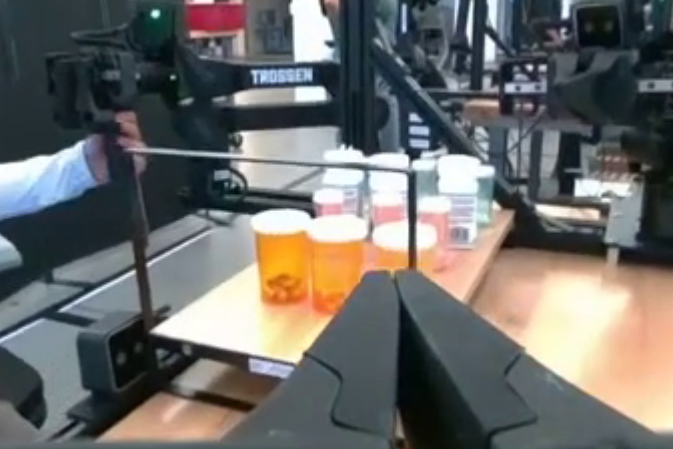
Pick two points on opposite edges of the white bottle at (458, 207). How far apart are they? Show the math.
Actual size: about 7.5 cm
Opposite edges: (458, 169), (458, 247)
Size in the image = 247 - 169 = 78 px
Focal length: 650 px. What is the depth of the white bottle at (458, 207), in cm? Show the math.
Distance from the camera = focal length * actual size / size in the image = 650 * 7.5 / 78 = 62.5 cm
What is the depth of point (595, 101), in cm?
56.6
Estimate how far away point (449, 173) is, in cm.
62.5
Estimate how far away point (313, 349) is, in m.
0.08
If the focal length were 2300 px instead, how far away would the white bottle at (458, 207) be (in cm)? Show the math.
Distance from the camera = focal length * actual size / size in the image = 2300 * 7.5 / 78 = 221.2 cm
